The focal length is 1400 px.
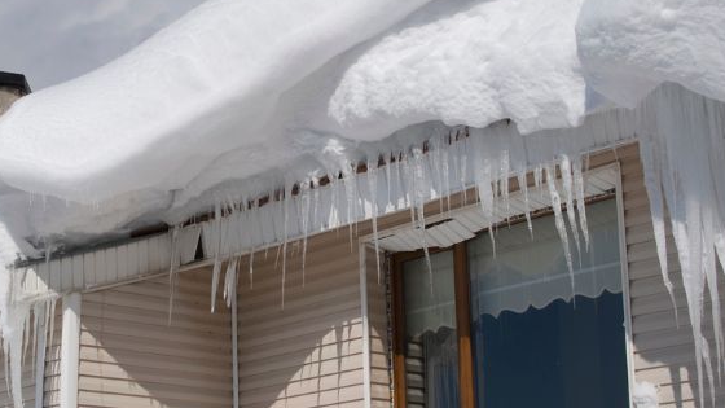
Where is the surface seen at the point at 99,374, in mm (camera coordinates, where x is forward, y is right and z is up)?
(7142, -1363, -884)

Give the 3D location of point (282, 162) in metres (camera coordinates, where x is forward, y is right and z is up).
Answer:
(6.56, -0.37, 0.19)

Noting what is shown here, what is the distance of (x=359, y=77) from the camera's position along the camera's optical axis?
6.08 meters

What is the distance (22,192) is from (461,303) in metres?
2.32

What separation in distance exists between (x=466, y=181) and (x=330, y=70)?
785 millimetres

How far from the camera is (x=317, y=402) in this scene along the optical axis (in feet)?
23.3

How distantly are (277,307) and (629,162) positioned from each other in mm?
2221

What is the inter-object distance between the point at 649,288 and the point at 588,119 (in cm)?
87

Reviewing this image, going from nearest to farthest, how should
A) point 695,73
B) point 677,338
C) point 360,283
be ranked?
point 695,73, point 677,338, point 360,283

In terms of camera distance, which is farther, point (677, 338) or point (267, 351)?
point (267, 351)

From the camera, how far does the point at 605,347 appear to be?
626 cm

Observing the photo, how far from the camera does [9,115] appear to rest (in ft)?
23.7

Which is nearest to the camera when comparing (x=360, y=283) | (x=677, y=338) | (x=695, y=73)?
(x=695, y=73)

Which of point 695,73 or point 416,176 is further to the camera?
point 416,176

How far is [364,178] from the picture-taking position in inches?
252

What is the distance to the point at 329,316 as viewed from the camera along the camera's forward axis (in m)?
7.19

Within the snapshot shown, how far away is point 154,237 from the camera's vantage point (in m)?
7.34

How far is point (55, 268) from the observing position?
23.4 ft

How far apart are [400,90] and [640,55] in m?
1.31

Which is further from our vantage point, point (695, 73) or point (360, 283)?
point (360, 283)

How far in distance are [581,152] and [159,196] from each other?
2.41 metres

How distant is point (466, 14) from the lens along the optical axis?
578 centimetres

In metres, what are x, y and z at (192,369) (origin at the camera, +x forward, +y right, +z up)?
(7.50, -0.92, -0.90)
